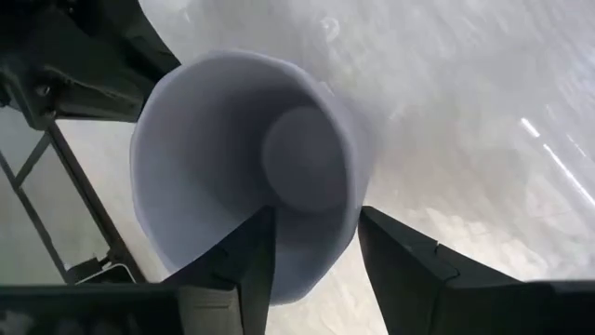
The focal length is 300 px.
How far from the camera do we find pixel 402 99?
159 mm

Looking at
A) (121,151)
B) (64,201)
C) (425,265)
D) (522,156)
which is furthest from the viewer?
(64,201)

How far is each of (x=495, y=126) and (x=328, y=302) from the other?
0.450 ft

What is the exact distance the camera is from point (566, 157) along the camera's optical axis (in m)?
0.136

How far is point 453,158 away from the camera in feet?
0.501

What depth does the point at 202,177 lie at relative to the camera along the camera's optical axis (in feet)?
0.451

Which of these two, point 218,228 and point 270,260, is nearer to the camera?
point 270,260

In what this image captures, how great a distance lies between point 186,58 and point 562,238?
0.239m

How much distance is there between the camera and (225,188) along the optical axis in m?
0.150

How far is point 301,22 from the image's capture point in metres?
0.175

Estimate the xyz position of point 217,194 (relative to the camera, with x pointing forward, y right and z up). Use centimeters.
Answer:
(14.4, -3.8, -1.3)

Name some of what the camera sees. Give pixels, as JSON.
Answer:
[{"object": "wall", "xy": [325, 256]}]

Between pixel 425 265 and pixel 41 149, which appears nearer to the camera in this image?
pixel 425 265

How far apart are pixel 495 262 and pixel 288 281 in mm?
113

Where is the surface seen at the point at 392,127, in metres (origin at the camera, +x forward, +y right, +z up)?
(0.162, 0.052, 0.021)

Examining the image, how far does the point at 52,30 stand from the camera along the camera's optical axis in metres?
0.110

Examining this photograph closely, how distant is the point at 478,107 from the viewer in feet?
0.481

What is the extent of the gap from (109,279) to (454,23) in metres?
0.289
